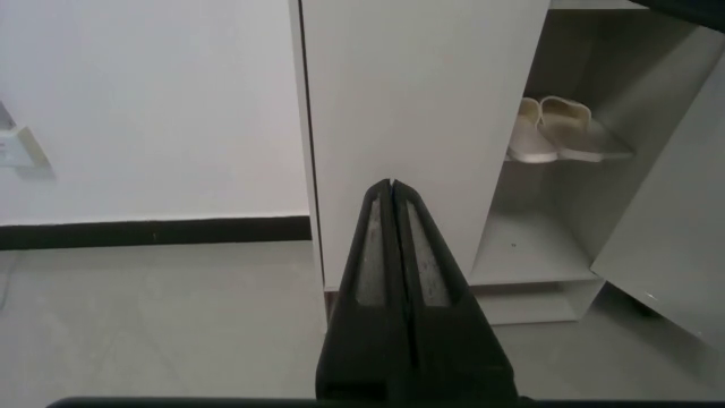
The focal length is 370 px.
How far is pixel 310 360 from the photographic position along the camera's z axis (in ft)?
2.063

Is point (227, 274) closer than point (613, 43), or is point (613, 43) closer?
point (613, 43)

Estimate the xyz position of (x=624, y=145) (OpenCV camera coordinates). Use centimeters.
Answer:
(38.8, -9.3, 54.5)

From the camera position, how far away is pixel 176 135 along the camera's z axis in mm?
665

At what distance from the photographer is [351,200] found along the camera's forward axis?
1.474 feet

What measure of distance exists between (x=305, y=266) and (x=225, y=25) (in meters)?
0.462

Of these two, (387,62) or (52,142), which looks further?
(52,142)

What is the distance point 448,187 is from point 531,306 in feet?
1.244

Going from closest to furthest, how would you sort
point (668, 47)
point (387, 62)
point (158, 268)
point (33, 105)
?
point (387, 62), point (668, 47), point (33, 105), point (158, 268)

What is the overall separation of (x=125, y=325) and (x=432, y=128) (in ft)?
2.157

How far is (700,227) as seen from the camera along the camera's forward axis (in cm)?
46.2

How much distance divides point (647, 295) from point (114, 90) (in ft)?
2.934

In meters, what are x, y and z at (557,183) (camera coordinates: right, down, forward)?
(0.382, -0.050, 0.721)

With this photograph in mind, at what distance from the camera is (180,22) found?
553mm

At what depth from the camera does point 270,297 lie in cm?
72.2

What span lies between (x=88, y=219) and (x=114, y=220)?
5.3 centimetres

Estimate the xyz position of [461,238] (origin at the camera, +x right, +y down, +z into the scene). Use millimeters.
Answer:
(138, 41, 513)

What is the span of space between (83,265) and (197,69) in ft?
1.659

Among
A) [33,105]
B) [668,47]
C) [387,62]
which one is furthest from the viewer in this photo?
[33,105]

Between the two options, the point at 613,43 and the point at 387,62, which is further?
the point at 613,43

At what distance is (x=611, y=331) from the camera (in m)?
0.681

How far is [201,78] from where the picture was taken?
60.7 cm

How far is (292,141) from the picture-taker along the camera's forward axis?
688 mm
